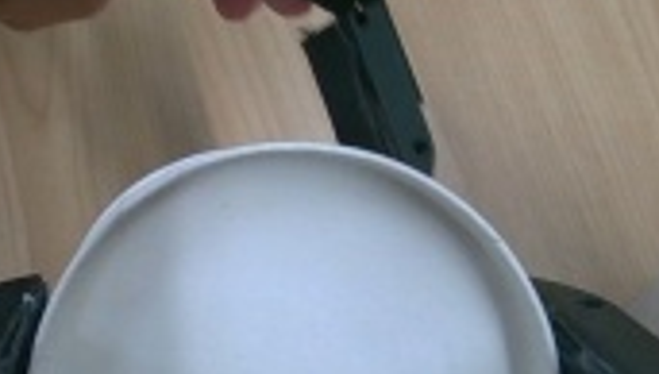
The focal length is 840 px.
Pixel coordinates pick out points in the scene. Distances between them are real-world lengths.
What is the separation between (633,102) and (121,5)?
0.180 m

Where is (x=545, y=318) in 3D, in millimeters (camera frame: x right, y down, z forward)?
(22, 14, 90)

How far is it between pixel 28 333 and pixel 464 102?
228 mm

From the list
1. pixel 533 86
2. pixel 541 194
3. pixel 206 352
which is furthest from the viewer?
pixel 533 86

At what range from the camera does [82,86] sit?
28.9cm

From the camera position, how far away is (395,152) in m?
0.166

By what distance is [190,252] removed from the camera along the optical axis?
86mm

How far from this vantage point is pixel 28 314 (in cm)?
8.8

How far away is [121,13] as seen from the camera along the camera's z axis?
0.306 metres

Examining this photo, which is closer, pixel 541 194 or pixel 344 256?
pixel 344 256

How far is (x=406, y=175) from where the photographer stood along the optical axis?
88 mm

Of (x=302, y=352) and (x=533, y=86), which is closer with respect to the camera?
(x=302, y=352)

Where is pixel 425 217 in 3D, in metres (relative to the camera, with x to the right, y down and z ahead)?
(0.010, 0.003, 0.091)

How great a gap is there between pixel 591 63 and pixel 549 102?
0.88 inches

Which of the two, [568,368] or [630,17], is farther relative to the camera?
[630,17]

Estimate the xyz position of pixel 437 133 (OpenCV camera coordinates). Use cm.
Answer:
(3.4, -1.7, 28.9)

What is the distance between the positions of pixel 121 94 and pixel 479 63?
0.123m

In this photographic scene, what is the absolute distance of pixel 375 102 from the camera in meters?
0.165

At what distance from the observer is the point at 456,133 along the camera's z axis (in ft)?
0.951

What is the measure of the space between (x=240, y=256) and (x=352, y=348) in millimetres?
15

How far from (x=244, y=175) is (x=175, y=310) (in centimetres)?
1.6

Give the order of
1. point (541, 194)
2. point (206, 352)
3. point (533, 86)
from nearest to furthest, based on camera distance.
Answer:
point (206, 352) → point (541, 194) → point (533, 86)

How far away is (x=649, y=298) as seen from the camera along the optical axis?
245mm
